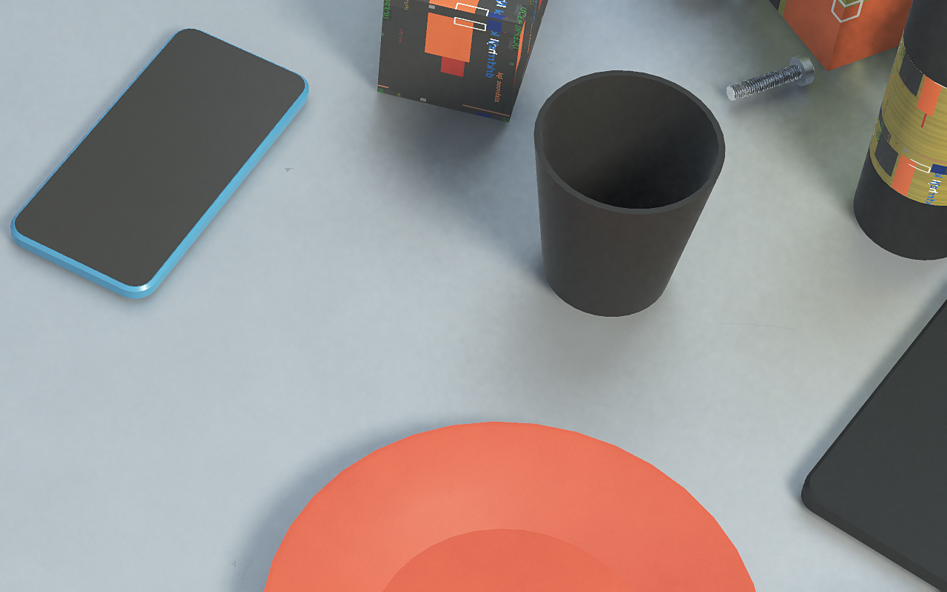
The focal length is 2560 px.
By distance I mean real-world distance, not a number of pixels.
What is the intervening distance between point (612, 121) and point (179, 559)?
0.282 meters

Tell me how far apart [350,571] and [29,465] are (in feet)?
0.489

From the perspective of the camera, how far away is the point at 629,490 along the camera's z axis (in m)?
1.100

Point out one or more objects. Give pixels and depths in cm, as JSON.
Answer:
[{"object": "phone", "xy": [160, 163], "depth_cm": 120.4}]

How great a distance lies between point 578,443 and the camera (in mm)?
1108

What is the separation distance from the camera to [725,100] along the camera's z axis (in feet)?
4.165

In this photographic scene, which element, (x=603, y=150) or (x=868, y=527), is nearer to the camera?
(x=868, y=527)

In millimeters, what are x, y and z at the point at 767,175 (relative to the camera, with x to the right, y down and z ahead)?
(142, -58, 1240)

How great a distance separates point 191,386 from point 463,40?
0.215 m

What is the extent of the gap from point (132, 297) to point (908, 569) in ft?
1.201

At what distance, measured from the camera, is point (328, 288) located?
1.176 meters

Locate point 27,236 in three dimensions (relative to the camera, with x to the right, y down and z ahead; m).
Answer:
(-0.204, -0.027, 1.170)

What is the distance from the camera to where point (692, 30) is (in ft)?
4.258

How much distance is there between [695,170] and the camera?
1.158 m

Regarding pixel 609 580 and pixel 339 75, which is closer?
pixel 609 580

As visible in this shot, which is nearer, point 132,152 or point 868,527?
point 868,527

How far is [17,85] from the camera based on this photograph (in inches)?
48.76

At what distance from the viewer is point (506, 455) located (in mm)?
1106
